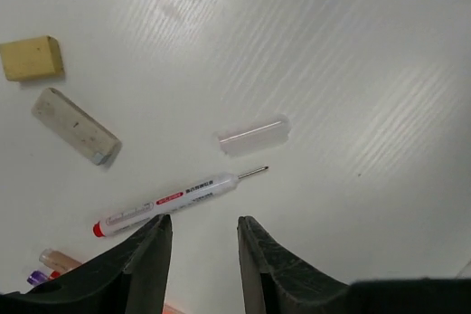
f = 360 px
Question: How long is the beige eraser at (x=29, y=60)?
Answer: 3.5 centimetres

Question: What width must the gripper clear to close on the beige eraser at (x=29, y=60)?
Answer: 2.3 centimetres

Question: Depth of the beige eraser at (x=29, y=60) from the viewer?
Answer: 21.2 centimetres

